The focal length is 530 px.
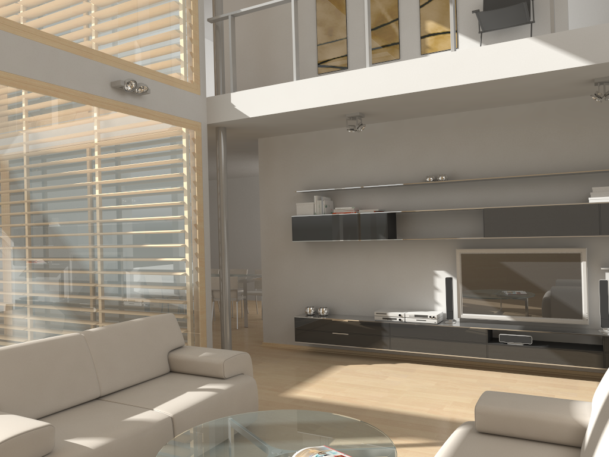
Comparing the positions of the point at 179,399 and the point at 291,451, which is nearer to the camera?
the point at 291,451

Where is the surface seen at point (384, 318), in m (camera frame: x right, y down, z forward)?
(0.88, 0.99, 5.79)

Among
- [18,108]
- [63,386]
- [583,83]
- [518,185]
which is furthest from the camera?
[518,185]

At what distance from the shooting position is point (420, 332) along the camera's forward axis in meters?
5.57

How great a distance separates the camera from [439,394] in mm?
4660

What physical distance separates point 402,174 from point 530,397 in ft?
11.7

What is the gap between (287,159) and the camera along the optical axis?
21.9ft

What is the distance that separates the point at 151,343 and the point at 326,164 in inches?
130

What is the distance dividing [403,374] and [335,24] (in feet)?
13.4

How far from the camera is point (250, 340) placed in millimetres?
7212

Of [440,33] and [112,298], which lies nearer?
[112,298]

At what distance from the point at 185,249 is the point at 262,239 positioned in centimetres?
150

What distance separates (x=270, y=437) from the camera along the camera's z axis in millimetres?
2829

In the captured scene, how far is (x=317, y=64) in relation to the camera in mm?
6466

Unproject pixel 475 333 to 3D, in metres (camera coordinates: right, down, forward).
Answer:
(1.72, 1.05, 5.30)

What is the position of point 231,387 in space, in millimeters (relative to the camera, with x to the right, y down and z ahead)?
(-503, 1094, 3642)

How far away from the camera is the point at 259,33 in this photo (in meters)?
6.87

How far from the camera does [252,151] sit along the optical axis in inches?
313

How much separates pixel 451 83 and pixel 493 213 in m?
1.40

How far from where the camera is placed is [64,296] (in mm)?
4259

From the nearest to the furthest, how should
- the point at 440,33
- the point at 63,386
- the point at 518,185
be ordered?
1. the point at 63,386
2. the point at 518,185
3. the point at 440,33

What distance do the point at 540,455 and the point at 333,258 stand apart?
4.12 m

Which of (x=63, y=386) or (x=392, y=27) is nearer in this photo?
(x=63, y=386)
